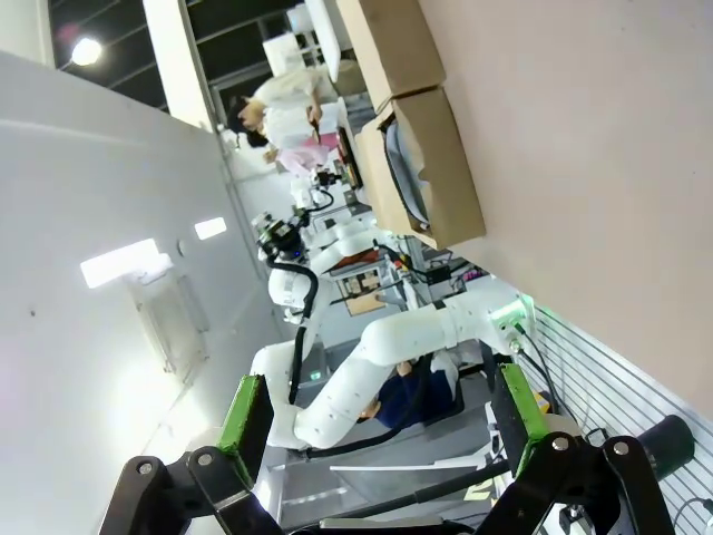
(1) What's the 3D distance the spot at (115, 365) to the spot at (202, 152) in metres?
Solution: 3.68 meters
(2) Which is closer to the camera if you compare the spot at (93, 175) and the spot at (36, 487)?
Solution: The spot at (36, 487)
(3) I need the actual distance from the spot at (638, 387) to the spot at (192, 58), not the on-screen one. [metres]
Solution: 6.51 meters
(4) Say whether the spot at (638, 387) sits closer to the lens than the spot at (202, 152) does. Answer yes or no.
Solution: Yes
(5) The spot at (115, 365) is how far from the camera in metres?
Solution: 2.15 meters
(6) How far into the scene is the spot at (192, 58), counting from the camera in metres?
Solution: 5.20 meters
